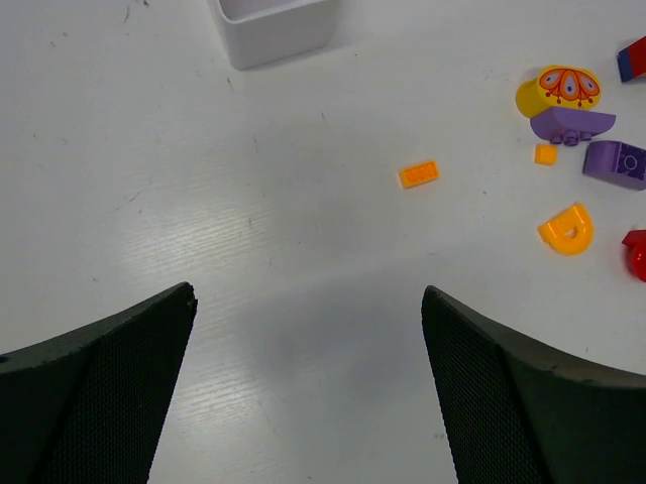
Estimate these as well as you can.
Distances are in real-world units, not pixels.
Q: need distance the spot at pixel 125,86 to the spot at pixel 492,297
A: About 37.0 cm.
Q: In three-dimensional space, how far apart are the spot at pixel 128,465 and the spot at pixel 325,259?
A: About 25.1 cm.
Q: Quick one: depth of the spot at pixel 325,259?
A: About 34.2 cm.
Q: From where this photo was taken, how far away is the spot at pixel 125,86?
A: About 32.8 cm.
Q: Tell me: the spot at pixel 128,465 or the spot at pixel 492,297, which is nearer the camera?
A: The spot at pixel 128,465.
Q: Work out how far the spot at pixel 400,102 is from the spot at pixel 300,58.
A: About 9.8 cm.
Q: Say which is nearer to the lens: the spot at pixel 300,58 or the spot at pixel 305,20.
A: The spot at pixel 305,20.
